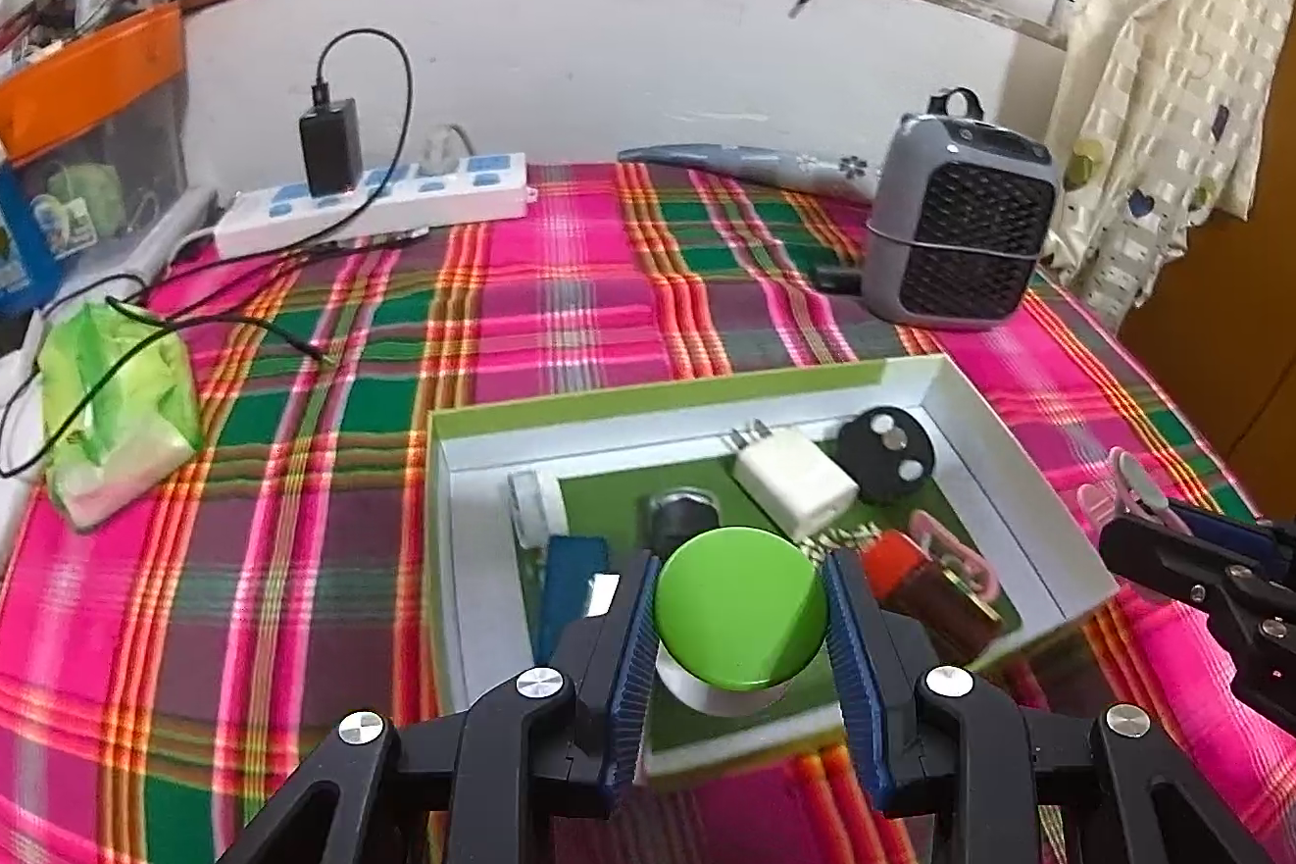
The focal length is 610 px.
In reality, the white charger is 34 mm wide.
Ranking the round green cap and the black key fob by depth, the farther comes out as the black key fob.
Between the white charger and the open green-edged box, the more distant from the lens is the open green-edged box.
